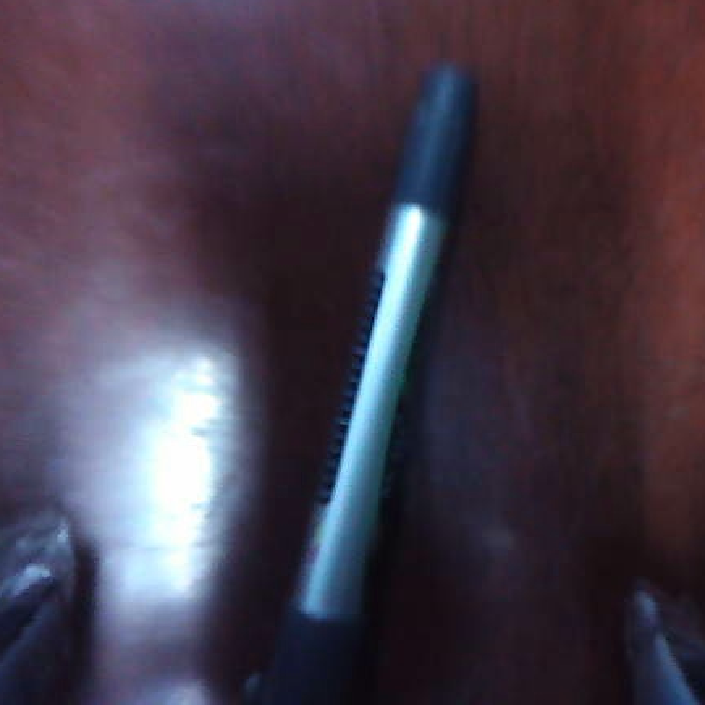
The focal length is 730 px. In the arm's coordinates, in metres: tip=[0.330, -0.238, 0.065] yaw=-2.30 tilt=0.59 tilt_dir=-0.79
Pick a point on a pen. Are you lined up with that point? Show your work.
Pen: at (380, 398)
Where the gripper would land: (346, 609)
Offset right in the image ≈ 0.004 m
Offset up in the image ≈ 0.027 m
Image right, in the arm's axes = (cos(yaw), sin(yaw)) = (cos(-2.30), sin(-2.30)) = (-0.666, -0.746)
Image up, in the arm's axes = (-sin(yaw), cos(yaw)) = (0.746, -0.666)
Move = offset right · image right + offset up · image up = 0.004 · (-0.666, -0.746) + 0.027 · (0.746, -0.666) = (0.017, -0.021) m
Target = tip + move = (0.330, -0.238) + (0.017, -0.021) = (0.347, -0.259) m
Distance to move = √(0.017² + (-0.021)²) = 0.027 m
Lined up (within 0.02 m)? 0.027 ≥ 0.02, so no
